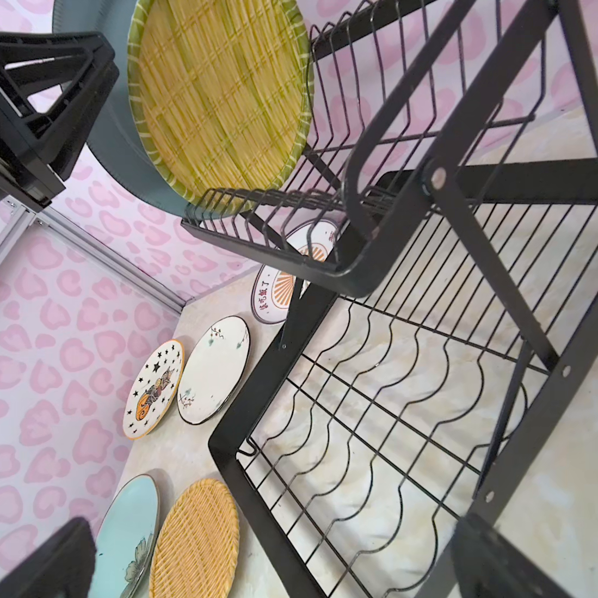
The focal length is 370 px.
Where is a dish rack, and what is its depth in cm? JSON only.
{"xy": [389, 420], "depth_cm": 36.3}
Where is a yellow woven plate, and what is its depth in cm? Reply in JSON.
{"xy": [219, 75], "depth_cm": 31.6}
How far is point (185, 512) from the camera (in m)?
0.528
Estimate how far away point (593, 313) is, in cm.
24.1
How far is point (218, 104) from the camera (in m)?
0.322
